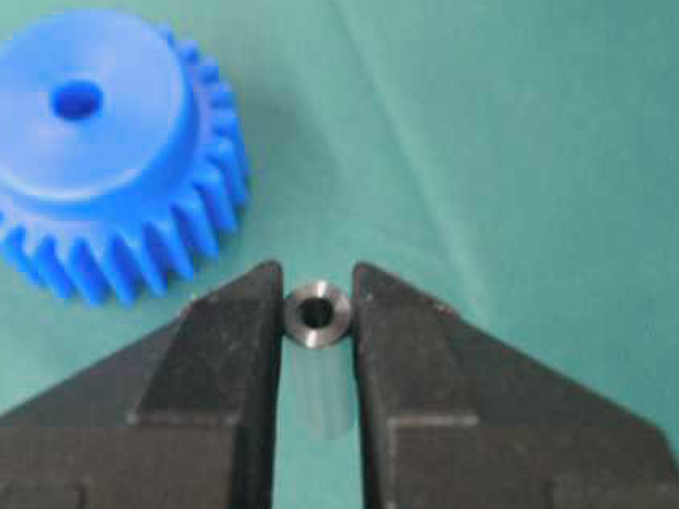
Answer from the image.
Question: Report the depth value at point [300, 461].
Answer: approximately 27.2 cm

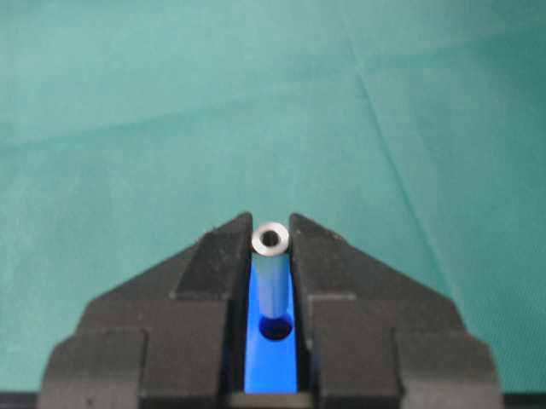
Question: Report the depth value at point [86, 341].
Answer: approximately 8.1 cm

